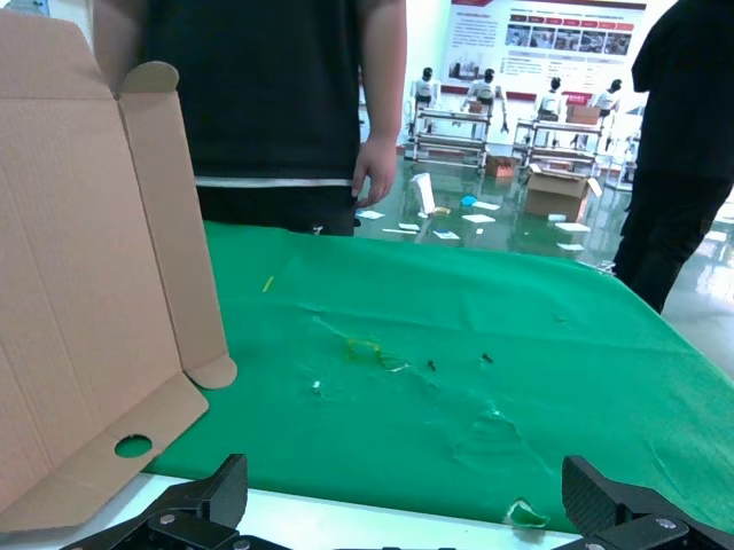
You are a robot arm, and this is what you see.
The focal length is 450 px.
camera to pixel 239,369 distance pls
About 0.427 m
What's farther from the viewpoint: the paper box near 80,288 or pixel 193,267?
Pixel 193,267
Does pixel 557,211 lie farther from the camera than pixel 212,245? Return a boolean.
True
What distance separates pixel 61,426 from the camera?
About 0.299 m
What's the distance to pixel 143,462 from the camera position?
About 0.306 m
